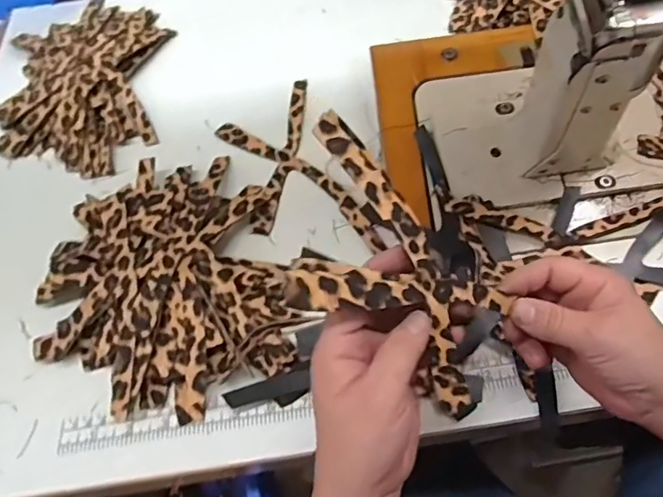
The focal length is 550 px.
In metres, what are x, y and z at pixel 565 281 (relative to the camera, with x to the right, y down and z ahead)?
(0.139, 0.020, 0.306)

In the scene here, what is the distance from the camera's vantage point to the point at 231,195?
51.0cm

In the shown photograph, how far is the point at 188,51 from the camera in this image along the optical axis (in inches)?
24.25

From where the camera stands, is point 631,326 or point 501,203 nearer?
point 631,326

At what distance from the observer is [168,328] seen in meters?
0.433

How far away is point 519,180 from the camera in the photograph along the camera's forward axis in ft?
1.455

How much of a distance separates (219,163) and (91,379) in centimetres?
20.5

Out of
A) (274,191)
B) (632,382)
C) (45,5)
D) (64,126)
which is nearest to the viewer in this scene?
(632,382)

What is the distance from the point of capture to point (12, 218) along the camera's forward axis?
0.540 m

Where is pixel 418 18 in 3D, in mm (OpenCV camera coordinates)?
(97, -251, 585)

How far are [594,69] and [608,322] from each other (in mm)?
153

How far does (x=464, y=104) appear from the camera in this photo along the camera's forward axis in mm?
478

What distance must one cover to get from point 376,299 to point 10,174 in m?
0.429

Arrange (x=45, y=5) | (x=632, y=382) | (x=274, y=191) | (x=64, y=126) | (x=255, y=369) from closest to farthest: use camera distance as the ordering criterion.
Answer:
(x=632, y=382) → (x=255, y=369) → (x=274, y=191) → (x=64, y=126) → (x=45, y=5)

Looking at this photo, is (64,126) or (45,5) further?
(45,5)

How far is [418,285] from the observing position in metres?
0.297

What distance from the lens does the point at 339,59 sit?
0.575m

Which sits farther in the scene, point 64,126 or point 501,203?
point 64,126

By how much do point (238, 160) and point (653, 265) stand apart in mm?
374

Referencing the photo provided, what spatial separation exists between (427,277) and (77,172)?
0.388 meters

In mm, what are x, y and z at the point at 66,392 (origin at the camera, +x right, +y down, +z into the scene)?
(-189, 106, 451)

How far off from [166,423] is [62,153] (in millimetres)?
280

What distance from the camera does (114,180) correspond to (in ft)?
1.784
